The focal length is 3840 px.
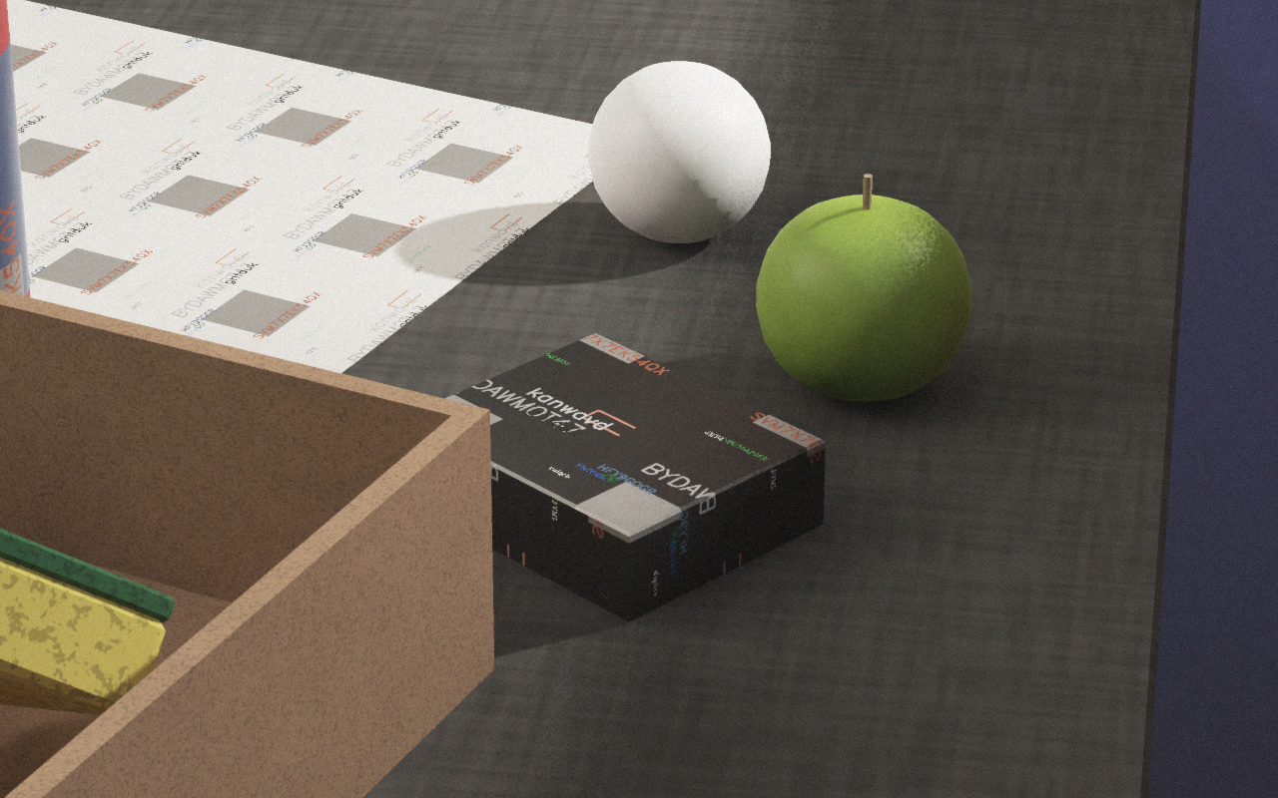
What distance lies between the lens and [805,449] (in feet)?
3.37

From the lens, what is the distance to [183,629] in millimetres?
990

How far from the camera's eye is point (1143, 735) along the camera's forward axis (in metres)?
0.95

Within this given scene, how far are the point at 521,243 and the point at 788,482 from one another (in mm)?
204

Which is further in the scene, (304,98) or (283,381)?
(304,98)

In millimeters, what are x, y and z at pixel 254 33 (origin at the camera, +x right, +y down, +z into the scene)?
(-136, -129, 1354)

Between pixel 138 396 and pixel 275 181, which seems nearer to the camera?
pixel 138 396

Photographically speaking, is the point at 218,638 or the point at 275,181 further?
the point at 275,181

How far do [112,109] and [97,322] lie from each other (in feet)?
1.05

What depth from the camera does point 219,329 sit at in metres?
1.15

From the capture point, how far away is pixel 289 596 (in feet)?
2.86

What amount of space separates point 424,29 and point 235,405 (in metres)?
0.41

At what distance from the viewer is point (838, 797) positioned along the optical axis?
92.8cm

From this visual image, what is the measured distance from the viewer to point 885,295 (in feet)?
3.52

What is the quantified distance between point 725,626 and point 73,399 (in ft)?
0.59

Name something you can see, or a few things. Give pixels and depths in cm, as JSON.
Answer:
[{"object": "box", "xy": [638, 476], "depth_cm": 101.4}]

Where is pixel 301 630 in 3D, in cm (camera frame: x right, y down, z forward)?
(-7.8, 5.3, 88.0)

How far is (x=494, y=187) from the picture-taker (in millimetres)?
1239
